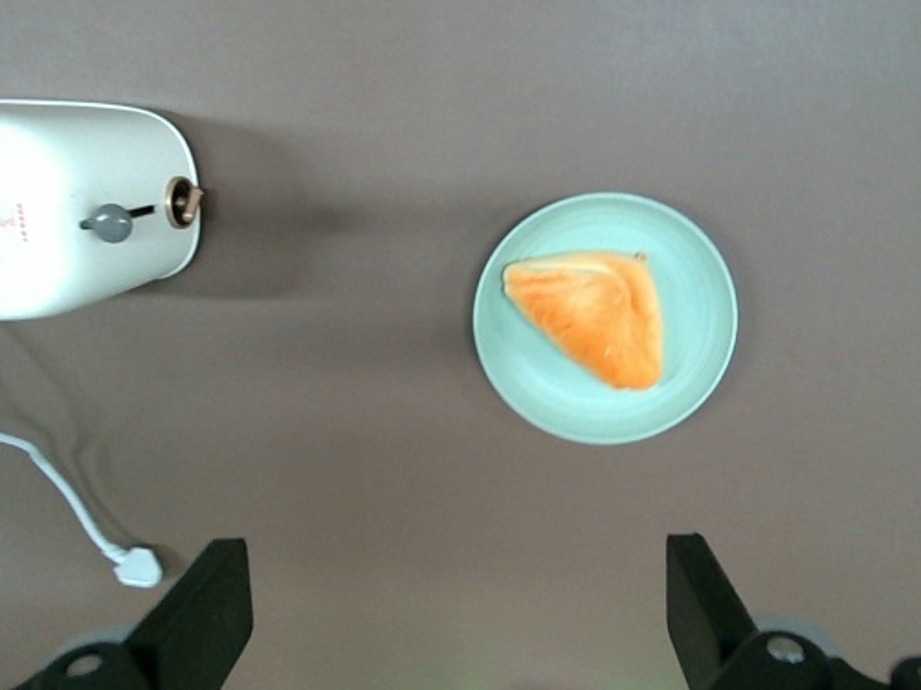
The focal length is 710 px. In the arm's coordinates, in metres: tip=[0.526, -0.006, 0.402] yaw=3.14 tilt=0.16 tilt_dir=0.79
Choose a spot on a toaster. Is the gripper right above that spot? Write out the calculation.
Toaster: at (54, 206)
Spot straight below the gripper: (558, 229)
Error right in the image ≈ -0.290 m
Error up in the image ≈ 0.042 m
Image right, in the arm's axes = (cos(yaw), sin(yaw)) = (cos(3.14), sin(3.14)) = (-1.000, 0.002)
Image up, in the arm's axes = (-sin(yaw), cos(yaw)) = (-0.002, -1.000)
Move = error right × image right + error up × image up = -0.290 × (-1.000, 0.002) + 0.042 × (-0.002, -1.000) = (0.290, -0.043) m
Target = tip + move = (0.526, -0.006) + (0.290, -0.043) = (0.816, -0.049) m
Distance to move = √(0.290² + (-0.043)²) = 0.293 m
Lined up (within 0.02 m)? 0.293 ≥ 0.02, so no
